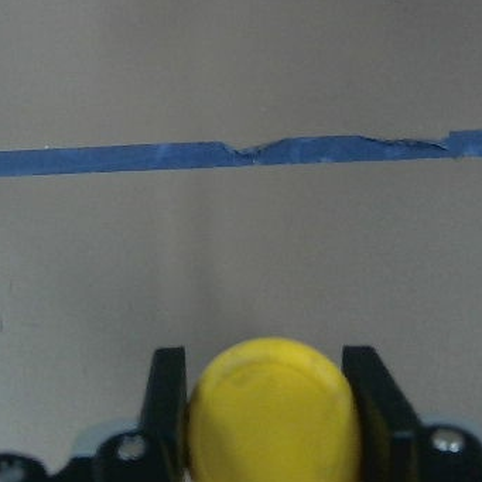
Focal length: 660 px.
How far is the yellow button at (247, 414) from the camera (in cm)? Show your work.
Physical size ≈ 3.5 cm
Edge pixels: (190, 414), (355, 414)
Size in pixels = 355 - 190 = 165 px
Depth = focal length * physical size / size in pixels = 660 * 3.5 / 165 = 14.0 cm
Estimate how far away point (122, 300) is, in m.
0.239
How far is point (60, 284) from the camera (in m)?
0.241
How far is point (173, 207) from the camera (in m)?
0.243
